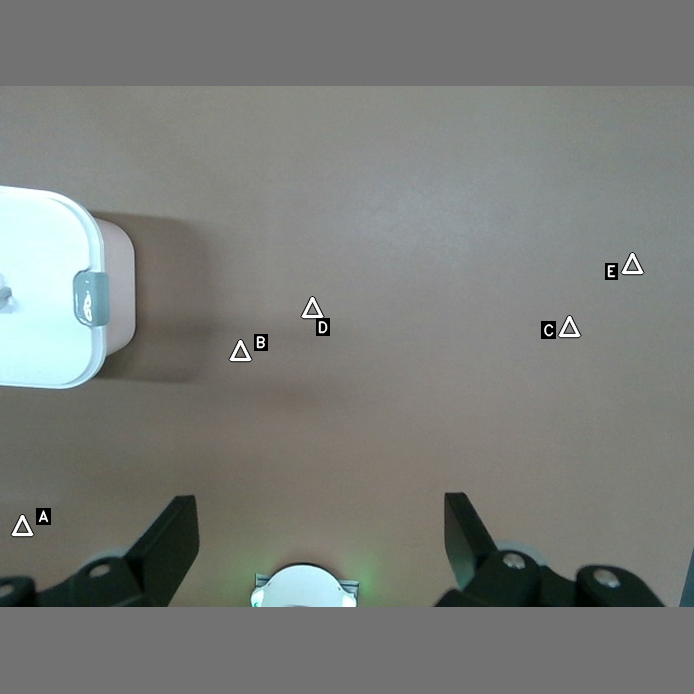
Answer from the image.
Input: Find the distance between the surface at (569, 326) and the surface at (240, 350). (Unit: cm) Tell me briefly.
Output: They're about 51.9 centimeters apart.
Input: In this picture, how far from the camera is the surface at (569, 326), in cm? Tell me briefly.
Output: It's about 65.1 centimeters away.
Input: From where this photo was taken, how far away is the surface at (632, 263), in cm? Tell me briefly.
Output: 63.0 centimeters from the camera.
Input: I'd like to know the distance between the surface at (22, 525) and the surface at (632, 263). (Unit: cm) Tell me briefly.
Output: Close to 110.4 centimeters.
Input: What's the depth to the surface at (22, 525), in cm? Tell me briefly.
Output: It's roughly 73.5 centimeters from the lens.
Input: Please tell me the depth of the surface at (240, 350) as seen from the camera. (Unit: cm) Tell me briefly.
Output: Somewhere near 66.6 centimeters.
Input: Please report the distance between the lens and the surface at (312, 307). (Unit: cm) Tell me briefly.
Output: That's 65.1 centimeters.
